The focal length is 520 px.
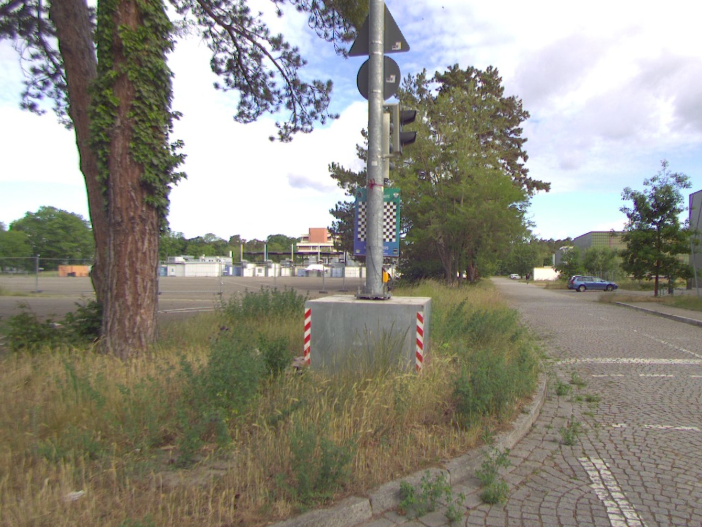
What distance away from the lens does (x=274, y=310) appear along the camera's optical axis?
33.4 ft

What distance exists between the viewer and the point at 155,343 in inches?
266

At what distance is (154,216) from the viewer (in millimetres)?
6992

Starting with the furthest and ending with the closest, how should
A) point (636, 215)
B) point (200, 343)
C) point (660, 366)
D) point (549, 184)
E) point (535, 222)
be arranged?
point (549, 184)
point (535, 222)
point (636, 215)
point (660, 366)
point (200, 343)

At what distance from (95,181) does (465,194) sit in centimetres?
2968

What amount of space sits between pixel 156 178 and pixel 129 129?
24.7 inches

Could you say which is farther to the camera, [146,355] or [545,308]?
[545,308]

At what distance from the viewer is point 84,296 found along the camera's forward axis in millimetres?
7800

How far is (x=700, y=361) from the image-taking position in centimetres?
854

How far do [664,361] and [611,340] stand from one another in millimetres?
2921

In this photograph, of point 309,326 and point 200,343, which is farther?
point 200,343

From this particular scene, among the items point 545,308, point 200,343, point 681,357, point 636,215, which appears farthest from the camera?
point 636,215

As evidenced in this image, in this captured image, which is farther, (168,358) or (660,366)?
(660,366)

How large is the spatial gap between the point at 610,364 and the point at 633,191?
84.7 feet

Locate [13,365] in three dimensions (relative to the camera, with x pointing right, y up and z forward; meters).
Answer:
(-3.89, -1.14, 6.30)

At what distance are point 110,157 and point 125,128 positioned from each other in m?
0.40

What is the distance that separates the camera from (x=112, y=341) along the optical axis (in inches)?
269

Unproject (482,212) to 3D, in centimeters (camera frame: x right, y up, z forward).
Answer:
(846, 315, 3289)

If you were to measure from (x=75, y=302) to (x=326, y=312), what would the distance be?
3.97 metres

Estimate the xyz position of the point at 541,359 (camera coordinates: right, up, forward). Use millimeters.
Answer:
(3426, -1657, 9099)

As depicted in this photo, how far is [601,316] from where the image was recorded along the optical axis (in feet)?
57.7

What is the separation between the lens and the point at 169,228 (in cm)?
730

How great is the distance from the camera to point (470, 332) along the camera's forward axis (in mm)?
7890
